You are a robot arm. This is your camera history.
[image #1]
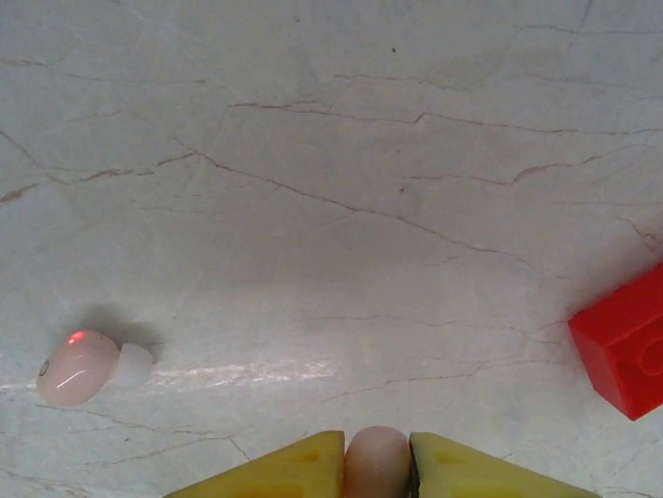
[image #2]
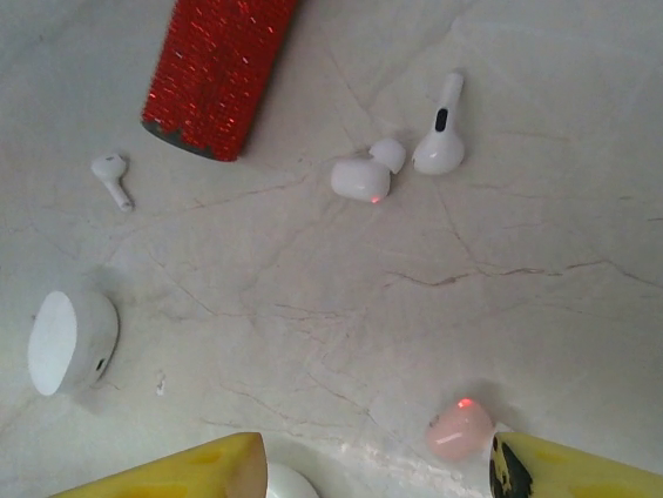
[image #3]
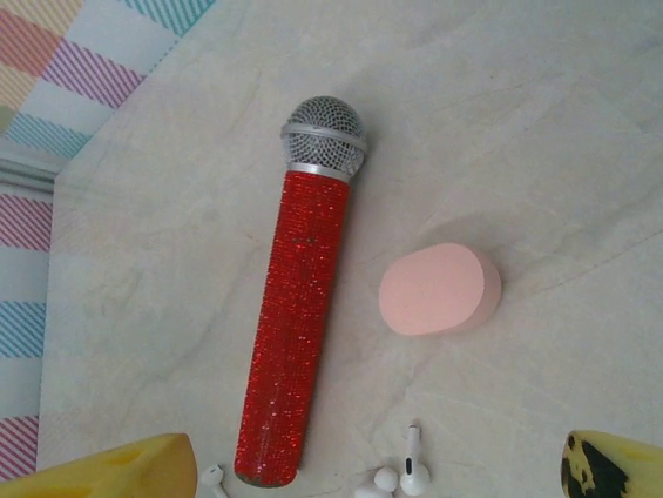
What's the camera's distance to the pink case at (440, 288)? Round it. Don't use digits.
Twenty-one centimetres.

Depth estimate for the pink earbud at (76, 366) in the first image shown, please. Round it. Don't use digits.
Twelve centimetres.

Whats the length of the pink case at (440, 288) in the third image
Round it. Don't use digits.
Six centimetres.

